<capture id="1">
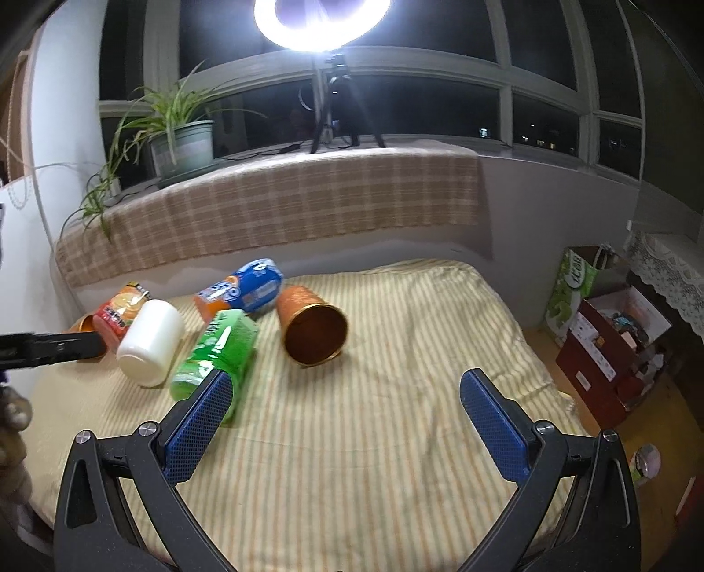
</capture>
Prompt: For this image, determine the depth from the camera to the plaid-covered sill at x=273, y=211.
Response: I'd estimate 0.389 meters.

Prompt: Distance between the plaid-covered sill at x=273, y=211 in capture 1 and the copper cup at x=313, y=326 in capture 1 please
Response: I get 0.198 meters.

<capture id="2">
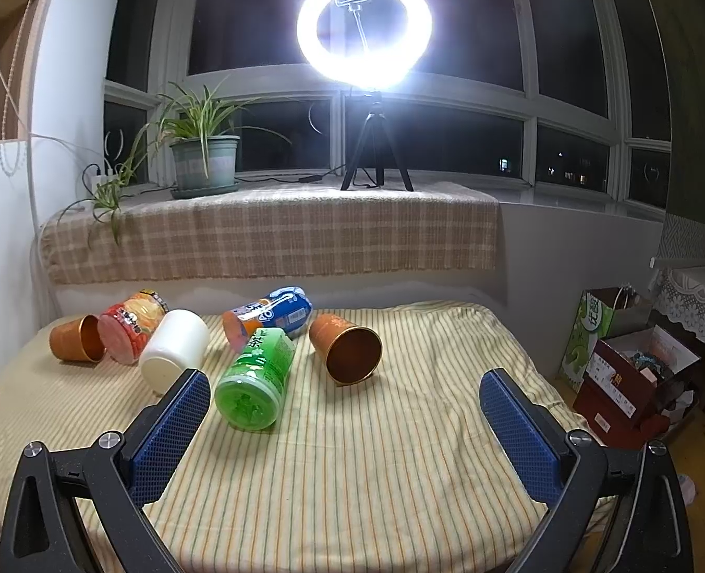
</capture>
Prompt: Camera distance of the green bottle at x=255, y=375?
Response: It's about 0.274 meters away.

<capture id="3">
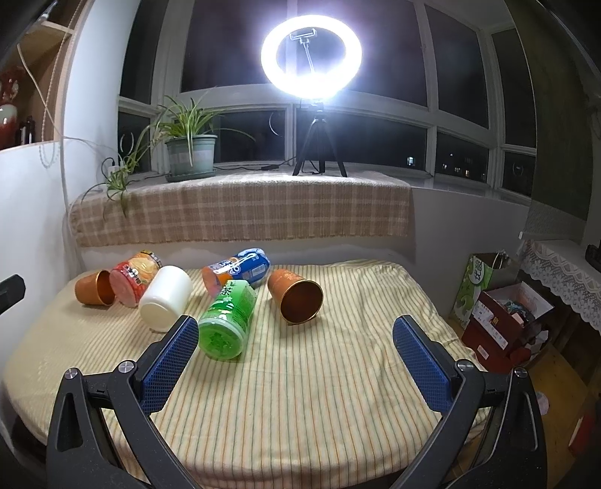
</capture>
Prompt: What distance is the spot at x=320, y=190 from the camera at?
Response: 0.470 meters.

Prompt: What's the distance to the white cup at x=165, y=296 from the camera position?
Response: It's roughly 0.285 meters from the lens.

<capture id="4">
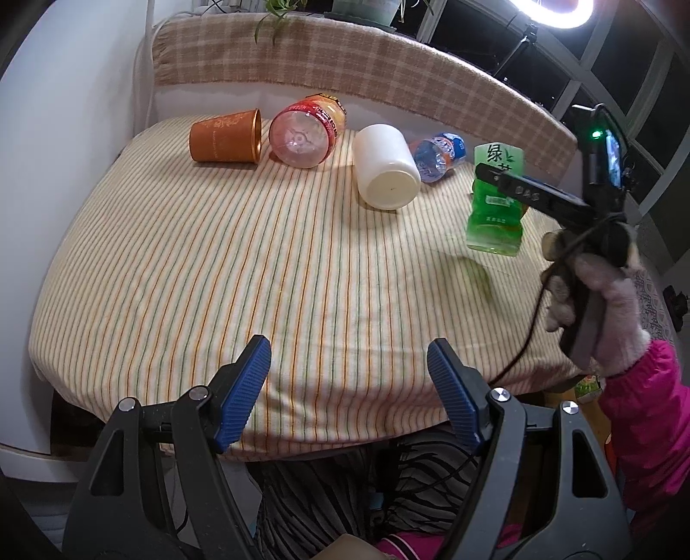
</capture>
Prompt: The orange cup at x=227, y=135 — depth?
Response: Roughly 0.246 meters from the viewpoint.

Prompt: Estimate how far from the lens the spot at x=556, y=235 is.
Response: The camera is 0.171 meters from the spot at x=556, y=235.

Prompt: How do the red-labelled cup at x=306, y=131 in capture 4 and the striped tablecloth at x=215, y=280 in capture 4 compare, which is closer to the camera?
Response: Closer: the striped tablecloth

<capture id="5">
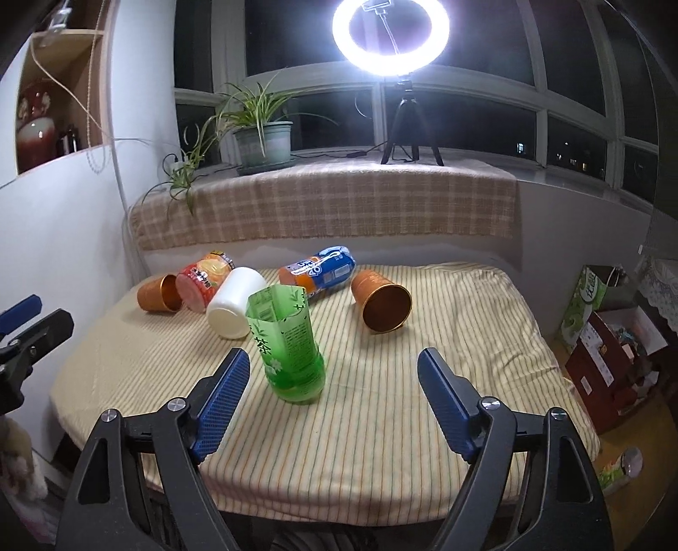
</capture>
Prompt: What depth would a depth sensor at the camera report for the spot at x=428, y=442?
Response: About 0.201 meters.

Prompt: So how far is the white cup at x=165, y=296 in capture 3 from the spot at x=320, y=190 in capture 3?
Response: About 0.355 meters.

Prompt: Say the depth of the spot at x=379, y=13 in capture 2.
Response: Somewhere near 0.442 meters.

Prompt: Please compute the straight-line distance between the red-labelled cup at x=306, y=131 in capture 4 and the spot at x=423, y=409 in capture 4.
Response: It's about 0.314 meters.

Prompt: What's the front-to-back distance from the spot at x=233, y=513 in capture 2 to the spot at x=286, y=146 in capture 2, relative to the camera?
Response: It's 0.951 meters deeper.

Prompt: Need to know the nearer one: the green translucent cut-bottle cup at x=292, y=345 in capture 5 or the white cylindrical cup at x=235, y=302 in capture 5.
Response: The green translucent cut-bottle cup, by the look of it.

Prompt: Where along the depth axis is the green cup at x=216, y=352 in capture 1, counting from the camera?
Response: I'd say 0.226 meters.

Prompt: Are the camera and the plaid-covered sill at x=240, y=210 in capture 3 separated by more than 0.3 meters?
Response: yes

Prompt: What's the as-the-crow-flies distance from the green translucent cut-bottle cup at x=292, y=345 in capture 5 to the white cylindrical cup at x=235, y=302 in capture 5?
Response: That's roughly 0.145 meters.

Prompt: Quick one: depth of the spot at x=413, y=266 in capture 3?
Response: Its depth is about 0.584 meters.

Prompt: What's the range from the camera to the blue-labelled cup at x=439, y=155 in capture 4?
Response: Depth: 0.323 meters.

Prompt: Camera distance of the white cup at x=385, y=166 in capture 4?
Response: Roughly 0.248 meters.

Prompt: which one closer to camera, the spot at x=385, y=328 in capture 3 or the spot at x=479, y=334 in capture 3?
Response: The spot at x=385, y=328 in capture 3 is in front.

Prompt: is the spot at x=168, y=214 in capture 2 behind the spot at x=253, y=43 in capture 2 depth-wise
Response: no

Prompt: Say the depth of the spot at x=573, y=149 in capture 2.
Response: Roughly 1.234 meters.

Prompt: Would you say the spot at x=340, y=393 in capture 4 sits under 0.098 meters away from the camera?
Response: no

